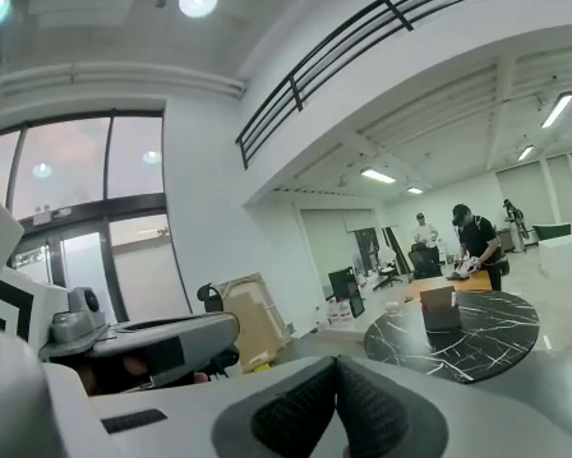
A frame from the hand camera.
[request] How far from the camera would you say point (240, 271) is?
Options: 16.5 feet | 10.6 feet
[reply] 10.6 feet
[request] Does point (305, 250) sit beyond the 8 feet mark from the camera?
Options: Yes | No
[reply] Yes
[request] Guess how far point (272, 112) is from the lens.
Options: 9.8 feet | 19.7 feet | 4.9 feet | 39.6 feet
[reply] 9.8 feet
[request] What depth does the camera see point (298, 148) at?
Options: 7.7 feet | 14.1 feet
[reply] 7.7 feet
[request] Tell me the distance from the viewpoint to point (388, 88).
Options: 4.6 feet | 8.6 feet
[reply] 4.6 feet
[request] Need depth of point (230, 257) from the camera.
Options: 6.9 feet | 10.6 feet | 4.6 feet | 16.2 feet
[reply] 10.6 feet
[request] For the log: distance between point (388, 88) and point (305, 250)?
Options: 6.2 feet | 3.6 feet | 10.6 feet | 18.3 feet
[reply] 10.6 feet
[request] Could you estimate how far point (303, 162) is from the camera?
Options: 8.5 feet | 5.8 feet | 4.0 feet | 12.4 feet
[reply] 8.5 feet
